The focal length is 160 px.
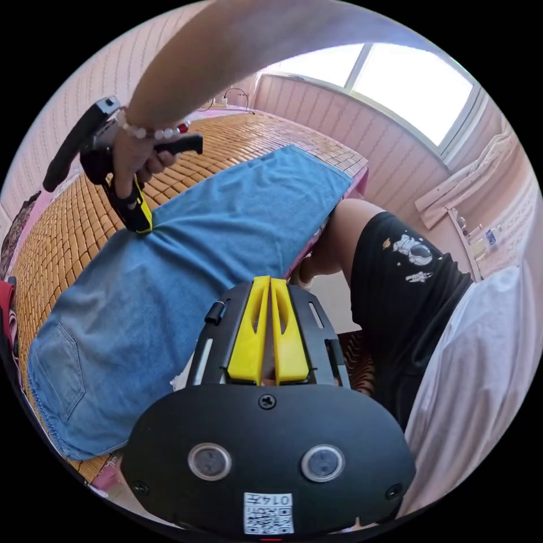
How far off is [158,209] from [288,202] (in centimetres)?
30.0

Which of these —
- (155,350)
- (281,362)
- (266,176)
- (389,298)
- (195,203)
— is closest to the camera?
(281,362)

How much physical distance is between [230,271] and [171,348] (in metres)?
0.148

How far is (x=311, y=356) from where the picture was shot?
2.65 inches

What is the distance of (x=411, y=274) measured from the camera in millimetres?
222

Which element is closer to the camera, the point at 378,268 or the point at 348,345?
the point at 378,268

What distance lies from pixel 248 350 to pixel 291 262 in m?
0.237

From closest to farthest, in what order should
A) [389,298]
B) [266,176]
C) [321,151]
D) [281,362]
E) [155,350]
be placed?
[281,362] < [155,350] < [389,298] < [266,176] < [321,151]

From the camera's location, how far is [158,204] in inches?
11.32

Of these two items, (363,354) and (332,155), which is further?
(332,155)

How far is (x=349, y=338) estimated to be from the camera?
1.255ft

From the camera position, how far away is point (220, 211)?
0.986 ft

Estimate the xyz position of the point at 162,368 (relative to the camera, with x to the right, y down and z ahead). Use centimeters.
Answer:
(-15.4, 12.7, 16.7)

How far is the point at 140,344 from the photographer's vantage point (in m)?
0.167

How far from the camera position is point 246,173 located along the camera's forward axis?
0.377 meters

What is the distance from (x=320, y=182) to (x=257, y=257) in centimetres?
35.6

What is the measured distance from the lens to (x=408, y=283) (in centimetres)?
22.1

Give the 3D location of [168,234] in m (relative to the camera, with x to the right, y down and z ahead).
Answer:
(-0.198, -0.079, 0.255)

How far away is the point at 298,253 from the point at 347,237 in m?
0.151

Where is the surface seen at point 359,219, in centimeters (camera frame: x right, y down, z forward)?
(20.9, -13.9, 34.0)

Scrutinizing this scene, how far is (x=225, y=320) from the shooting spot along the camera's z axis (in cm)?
8.2

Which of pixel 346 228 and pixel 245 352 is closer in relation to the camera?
pixel 245 352

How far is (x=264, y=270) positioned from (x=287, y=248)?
70 millimetres
